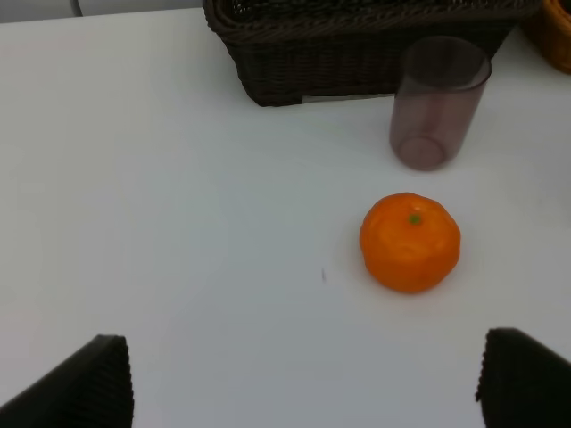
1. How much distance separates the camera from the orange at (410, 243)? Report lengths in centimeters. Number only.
39.2
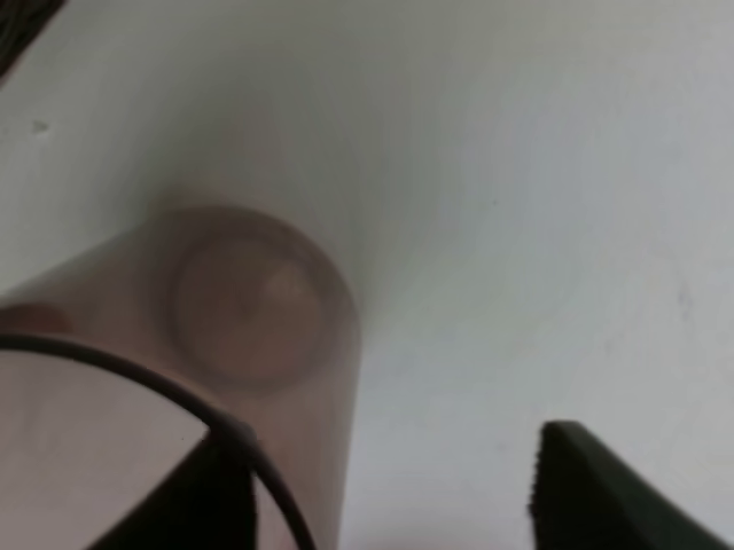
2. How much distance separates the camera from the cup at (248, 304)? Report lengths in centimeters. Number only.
21.1
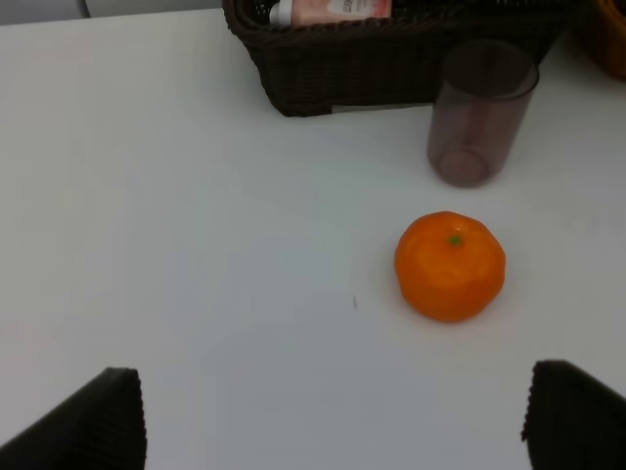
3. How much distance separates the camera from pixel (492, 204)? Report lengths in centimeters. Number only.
48.8
